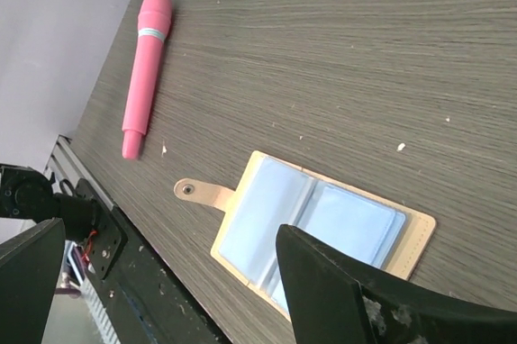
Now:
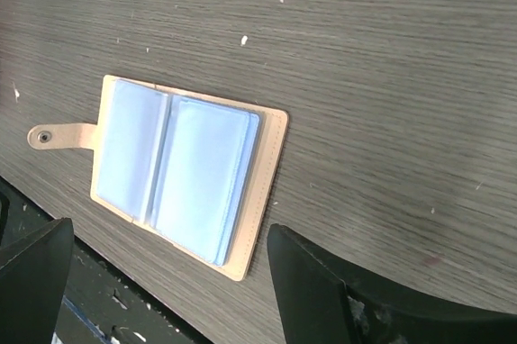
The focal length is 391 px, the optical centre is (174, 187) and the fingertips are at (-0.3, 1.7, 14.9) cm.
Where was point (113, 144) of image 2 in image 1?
[246, 211]
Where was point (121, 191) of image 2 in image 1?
[244, 255]
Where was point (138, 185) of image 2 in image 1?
[263, 253]
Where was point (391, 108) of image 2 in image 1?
out of view
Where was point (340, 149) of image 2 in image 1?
[490, 265]
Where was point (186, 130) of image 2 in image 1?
[326, 213]
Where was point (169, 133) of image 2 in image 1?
[307, 213]
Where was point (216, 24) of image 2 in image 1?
[375, 128]
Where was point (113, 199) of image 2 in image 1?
[234, 260]
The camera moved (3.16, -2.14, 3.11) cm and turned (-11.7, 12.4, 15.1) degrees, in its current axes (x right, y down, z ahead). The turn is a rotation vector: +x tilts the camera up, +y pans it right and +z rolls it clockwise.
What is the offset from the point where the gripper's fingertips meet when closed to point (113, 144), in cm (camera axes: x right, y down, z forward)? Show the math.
Match in image 1: (246, 211)
Lens distortion: small
Corrected for the turn = (246, 211) rotated by (11.7, -12.4, -15.1) degrees = (155, 123)
Shift in x = 155 - 113 = 42 px
Pixels from centre = 155 - 174 = -19 px
Depth = (focal length * move right - pixels from centre * move ahead) / shift = (391 * 3.16 - (-19) * 3.11) / 42 = (1235.56 - (-59.09)) / 42 = 1294.65 / 42 = 30.8 cm
Right of the camera = (x - centre x) * depth / focal length = (113 - 174) * 30.8 / 391 = -4.8 cm
Down from the camera = (y - centre y) * depth / focal length = (144 - 187) * 30.8 / 391 = -3.4 cm
From the fingertips = (right, down, depth) - fingertips = (-4.8, -3.4, 30.8) - (-0.3, 1.7, 14.9) = (-4.5, -5.1, 15.9) cm
Between the fingers? no
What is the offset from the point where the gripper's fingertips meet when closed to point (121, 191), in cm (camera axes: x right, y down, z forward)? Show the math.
Match in image 1: (244, 255)
Lens distortion: small
Corrected for the turn = (244, 255) rotated by (11.7, -12.4, -15.1) degrees = (163, 166)
Shift in x = 163 - 121 = 42 px
Pixels from centre = 163 - 174 = -11 px
Depth = (focal length * move right - pixels from centre * move ahead) / shift = (391 * 3.16 - (-11) * 3.11) / 42 = (1235.56 - (-34.21)) / 42 = 1269.77 / 42 = 30.2 cm
Right of the camera = (x - centre x) * depth / focal length = (121 - 174) * 30.2 / 391 = -4.1 cm
Down from the camera = (y - centre y) * depth / focal length = (191 - 187) * 30.2 / 391 = 0.3 cm
From the fingertips = (right, down, depth) - fingertips = (-4.1, 0.3, 30.2) - (-0.3, 1.7, 14.9) = (-3.8, -1.4, 15.3) cm
Between the fingers? no
